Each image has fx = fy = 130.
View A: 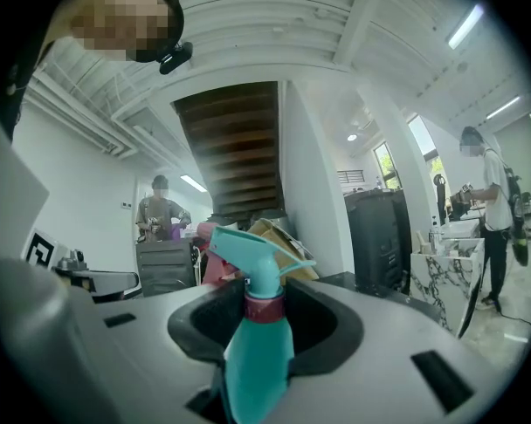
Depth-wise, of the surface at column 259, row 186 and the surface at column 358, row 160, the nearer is the surface at column 259, row 186.
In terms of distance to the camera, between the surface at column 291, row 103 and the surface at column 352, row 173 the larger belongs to the surface at column 352, row 173.
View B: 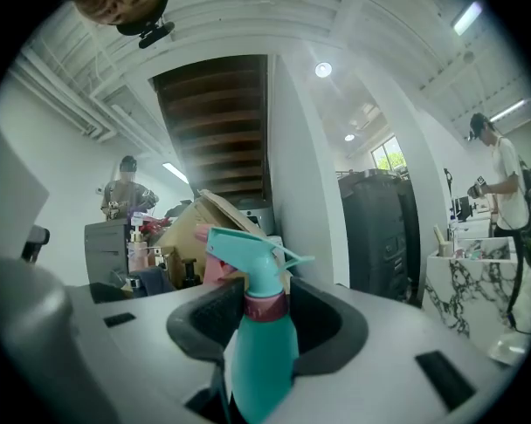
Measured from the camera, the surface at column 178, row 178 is 3.0 m away.
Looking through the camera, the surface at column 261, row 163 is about 1.9 m away.
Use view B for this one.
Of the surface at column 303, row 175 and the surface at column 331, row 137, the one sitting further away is the surface at column 331, row 137.
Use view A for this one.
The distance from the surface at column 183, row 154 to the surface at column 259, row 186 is 1.5 m.
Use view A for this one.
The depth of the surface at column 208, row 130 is 1.5 m.
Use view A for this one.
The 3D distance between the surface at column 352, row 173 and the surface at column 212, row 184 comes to 6.6 m.
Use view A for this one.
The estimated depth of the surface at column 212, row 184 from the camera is 2.1 m.
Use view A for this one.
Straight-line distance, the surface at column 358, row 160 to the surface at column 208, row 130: 7.1 m.
